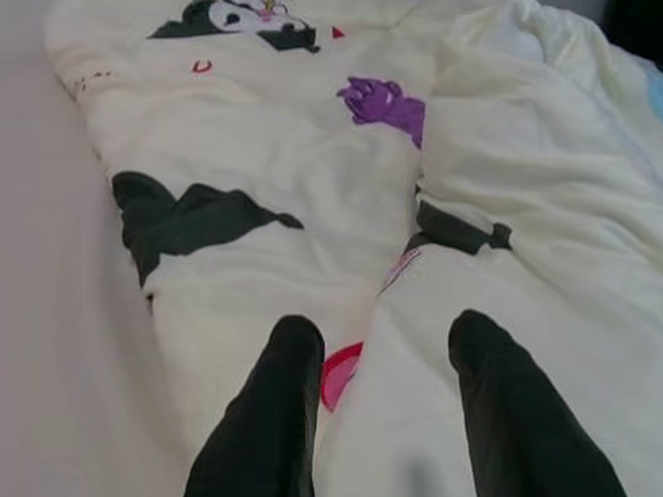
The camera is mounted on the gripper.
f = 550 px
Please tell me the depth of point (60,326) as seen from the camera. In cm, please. Approximately 35.1 cm
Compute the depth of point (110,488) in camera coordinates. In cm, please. Approximately 26.9 cm
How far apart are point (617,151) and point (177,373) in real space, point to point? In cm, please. Approximately 24.1 cm
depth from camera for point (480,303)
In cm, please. Approximately 24.4 cm
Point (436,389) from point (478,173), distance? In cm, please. Approximately 12.9 cm
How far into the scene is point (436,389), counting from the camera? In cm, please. Approximately 21.9 cm
